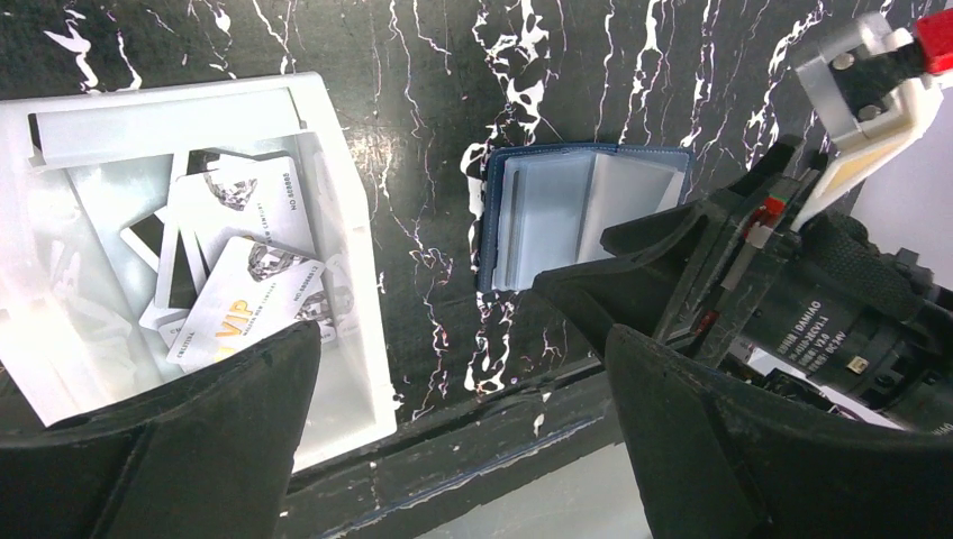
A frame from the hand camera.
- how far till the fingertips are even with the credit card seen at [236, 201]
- 9.9 cm
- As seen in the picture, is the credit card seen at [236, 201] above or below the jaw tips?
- above
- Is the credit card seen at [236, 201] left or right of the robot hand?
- left
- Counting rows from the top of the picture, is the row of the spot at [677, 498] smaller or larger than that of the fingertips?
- larger
